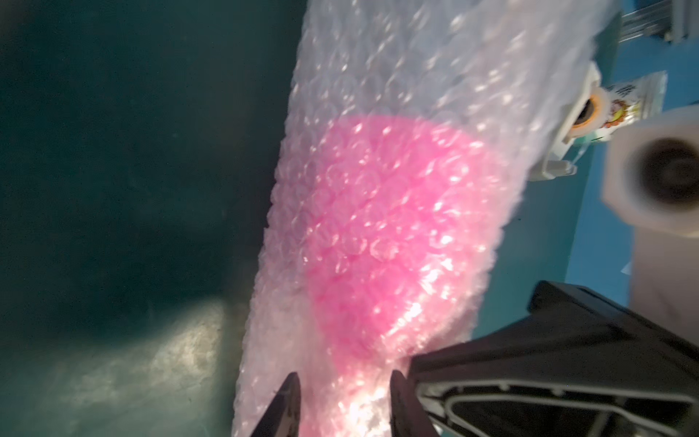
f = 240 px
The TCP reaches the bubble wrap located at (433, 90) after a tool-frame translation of 24 mm right, 88 mm up and 13 mm forward.
